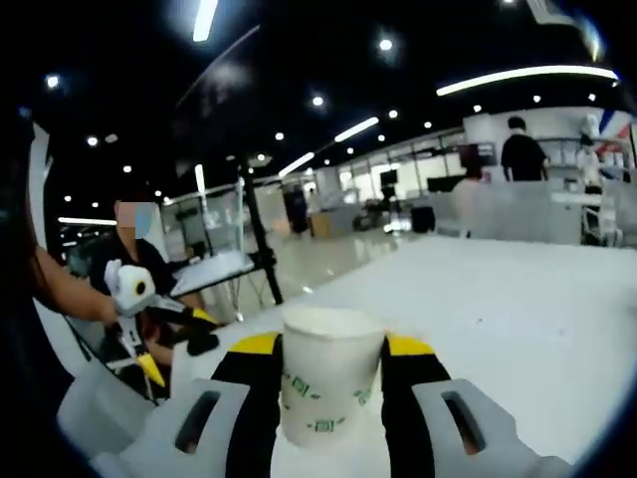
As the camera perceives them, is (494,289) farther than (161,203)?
No

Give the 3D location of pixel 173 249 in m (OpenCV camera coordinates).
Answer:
(-4.410, 0.213, 4.830)

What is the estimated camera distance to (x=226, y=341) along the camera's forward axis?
459mm

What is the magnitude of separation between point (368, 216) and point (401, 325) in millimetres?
5020

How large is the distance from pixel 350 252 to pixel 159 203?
5.41m

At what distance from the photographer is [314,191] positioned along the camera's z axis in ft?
17.89

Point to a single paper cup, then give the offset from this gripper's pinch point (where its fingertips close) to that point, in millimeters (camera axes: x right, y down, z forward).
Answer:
[327, 382], offset (-12, 8, -48)

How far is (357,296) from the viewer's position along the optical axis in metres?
0.59

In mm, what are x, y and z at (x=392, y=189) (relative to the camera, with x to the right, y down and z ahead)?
(1470, -1201, 4596)

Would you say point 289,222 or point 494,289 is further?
point 289,222

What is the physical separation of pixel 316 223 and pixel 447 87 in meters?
4.25

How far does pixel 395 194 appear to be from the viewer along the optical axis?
471.2cm

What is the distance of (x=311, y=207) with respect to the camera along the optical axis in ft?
18.22

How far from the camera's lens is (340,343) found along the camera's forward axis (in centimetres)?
8.0

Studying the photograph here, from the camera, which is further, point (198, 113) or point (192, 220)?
point (192, 220)

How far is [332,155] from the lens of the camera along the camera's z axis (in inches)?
215.60

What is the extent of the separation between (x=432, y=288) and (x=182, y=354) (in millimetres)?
701

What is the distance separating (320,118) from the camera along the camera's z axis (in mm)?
3639
